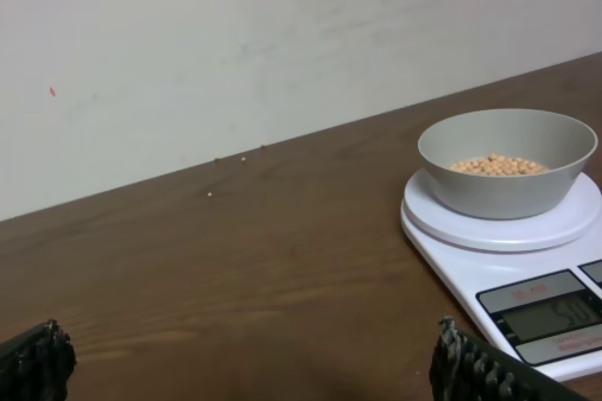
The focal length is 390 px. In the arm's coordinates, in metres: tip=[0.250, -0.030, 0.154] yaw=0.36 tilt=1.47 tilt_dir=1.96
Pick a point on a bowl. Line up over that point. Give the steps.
Bowl: pixel (543, 137)
Spot straight below the gripper: below the image
Gap right in the image ≈ 0.225 m
Gap up in the image ≈ 0.242 m
Image right, in the arm's axes = (cos(yaw), sin(yaw)) = (cos(0.36), sin(0.36)) = (0.936, 0.352)
Image up, in the arm's axes = (-sin(yaw), cos(yaw)) = (-0.352, 0.936)
Move = gap right × image right + gap up × image up = 0.225 × (0.936, 0.352) + 0.242 × (-0.352, 0.936) = (0.125, 0.306) m
New position = tip + move = (0.250, -0.030) + (0.125, 0.306) = (0.375, 0.276) m
Distance to move = √(0.125² + 0.306²) = 0.331 m
Already lined up (within 0.02 m)? 0.331 ≥ 0.02, so no
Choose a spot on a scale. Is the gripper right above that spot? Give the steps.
Scale: pixel (534, 271)
Spot straight below the gripper: below the image
Gap right in the image ≈ 0.165 m
Gap up in the image ≈ 0.140 m
Image right, in the arm's axes = (cos(yaw), sin(yaw)) = (cos(0.36), sin(0.36)) = (0.936, 0.352)
Image up, in the arm's axes = (-sin(yaw), cos(yaw)) = (-0.352, 0.936)
Move = gap right × image right + gap up × image up = 0.165 × (0.936, 0.352) + 0.140 × (-0.352, 0.936) = (0.105, 0.189) m
New position = tip + move = (0.250, -0.030) + (0.105, 0.189) = (0.355, 0.159) m
Distance to move = √(0.105² + 0.189²) = 0.216 m
Lined up (within 0.02 m)? 0.216 ≥ 0.02, so no
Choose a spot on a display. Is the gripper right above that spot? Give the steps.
Display: pixel (558, 314)
Spot straight below the gripper: below the image
Gap right in the image ≈ 0.159 m
Gap up in the image ≈ 0.106 m
Image right, in the arm's axes = (cos(yaw), sin(yaw)) = (cos(0.36), sin(0.36)) = (0.936, 0.352)
Image up, in the arm's axes = (-sin(yaw), cos(yaw)) = (-0.352, 0.936)
Move = gap right × image right + gap up × image up = 0.159 × (0.936, 0.352) + 0.106 × (-0.352, 0.936) = (0.112, 0.155) m
New position = tip + move = (0.250, -0.030) + (0.112, 0.155) = (0.362, 0.125) m
Distance to move = √(0.112² + 0.155²) = 0.191 m
Lined up (within 0.02 m)? 0.191 ≥ 0.02, so no
